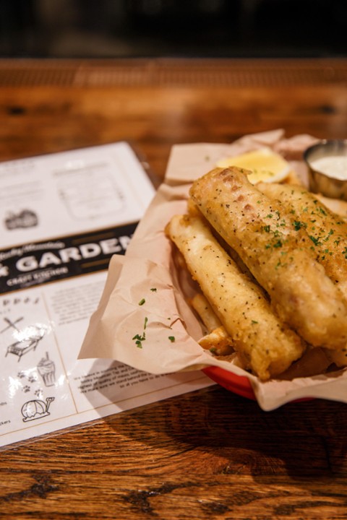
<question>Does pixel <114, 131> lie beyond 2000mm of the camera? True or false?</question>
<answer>False.</answer>
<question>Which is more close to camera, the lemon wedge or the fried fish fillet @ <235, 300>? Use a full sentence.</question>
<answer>Out of the lemon wedge and the fried fish fillet @ <235, 300>, closest to the camera is the fried fish fillet.</answer>
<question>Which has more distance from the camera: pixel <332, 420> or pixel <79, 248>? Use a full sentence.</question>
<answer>Ranking pixel <79, 248> and pixel <332, 420> by depth, the farther comes out as pixel <79, 248>.</answer>
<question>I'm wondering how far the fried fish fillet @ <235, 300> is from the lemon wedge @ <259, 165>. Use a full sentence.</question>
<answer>The Euclidean distance from the lemon wedge @ <259, 165> to the fried fish fillet @ <235, 300> measures 190mm.</answer>
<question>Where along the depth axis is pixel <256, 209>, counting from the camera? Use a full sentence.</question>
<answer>The distance between the lens and pixel <256, 209> is 479mm.</answer>
